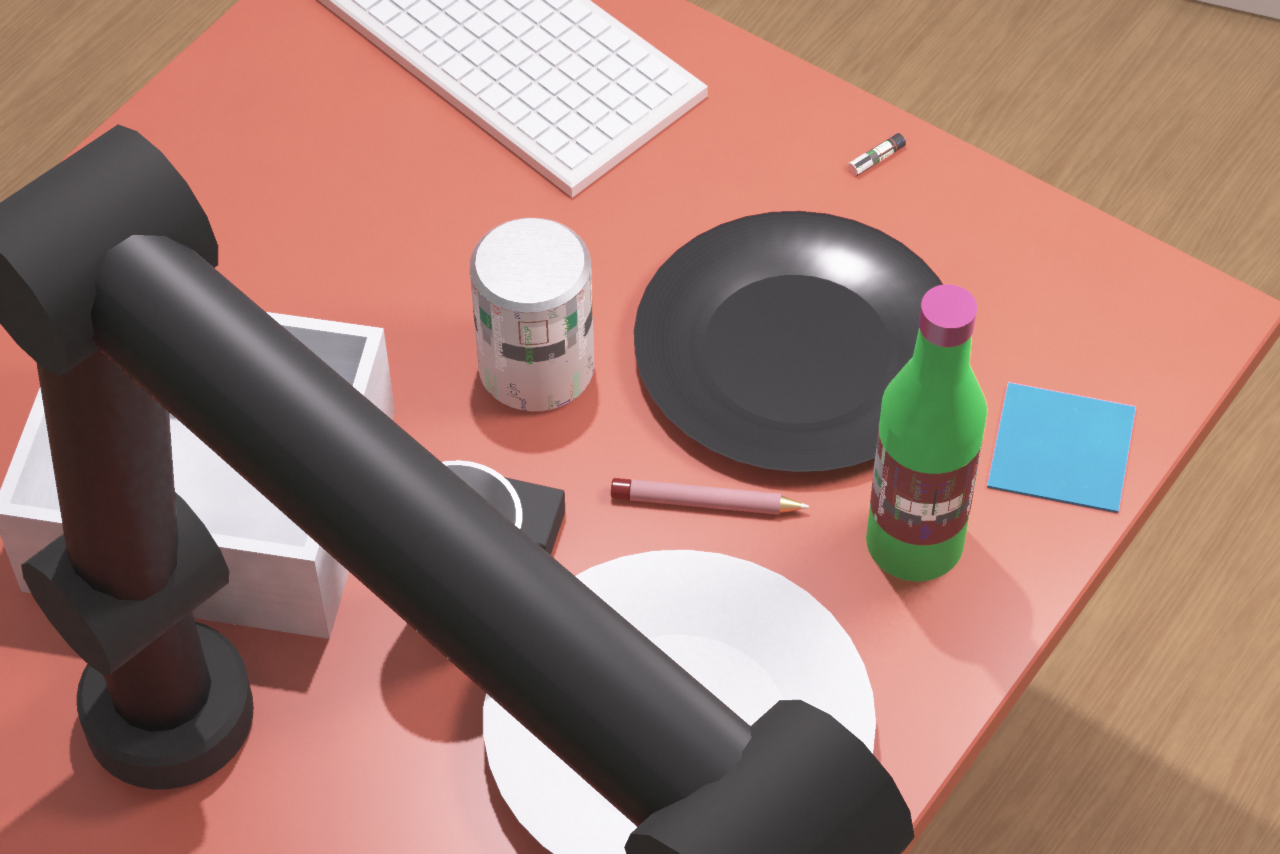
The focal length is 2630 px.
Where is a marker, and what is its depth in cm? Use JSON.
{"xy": [703, 496], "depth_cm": 161.1}
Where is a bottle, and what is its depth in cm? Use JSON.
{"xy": [928, 445], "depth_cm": 147.5}
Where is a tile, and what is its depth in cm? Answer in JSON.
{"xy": [1062, 447], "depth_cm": 164.2}
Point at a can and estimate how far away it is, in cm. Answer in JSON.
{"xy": [533, 313], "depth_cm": 157.7}
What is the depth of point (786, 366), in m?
1.679
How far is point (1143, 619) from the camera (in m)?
2.478
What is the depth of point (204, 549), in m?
1.393
